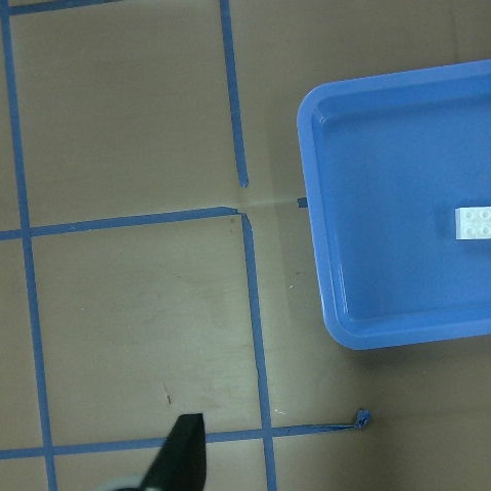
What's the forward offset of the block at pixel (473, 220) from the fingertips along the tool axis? 323 mm.
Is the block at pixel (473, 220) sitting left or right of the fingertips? Right.
